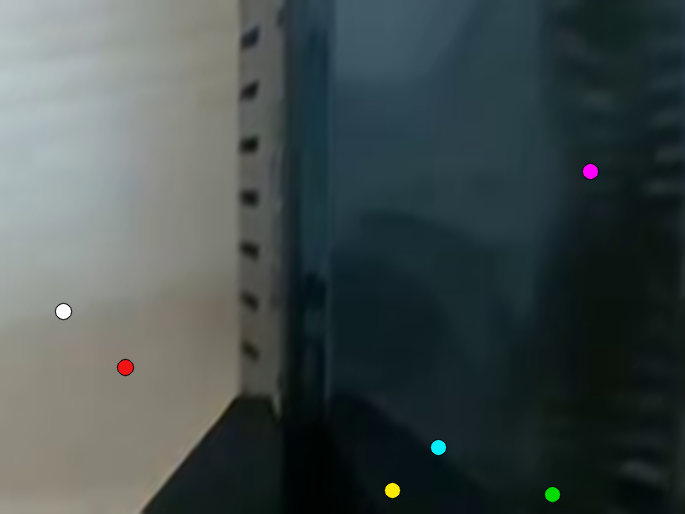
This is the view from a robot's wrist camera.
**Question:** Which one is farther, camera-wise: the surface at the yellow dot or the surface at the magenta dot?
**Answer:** the surface at the magenta dot

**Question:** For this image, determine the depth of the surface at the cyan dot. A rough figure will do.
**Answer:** 17 cm

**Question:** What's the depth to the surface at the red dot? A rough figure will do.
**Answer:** 18 cm

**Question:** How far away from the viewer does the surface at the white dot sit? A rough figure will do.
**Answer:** 18 cm

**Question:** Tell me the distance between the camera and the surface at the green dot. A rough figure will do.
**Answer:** 17 cm

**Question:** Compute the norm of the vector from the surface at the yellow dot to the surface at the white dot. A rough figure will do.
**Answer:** 11 cm

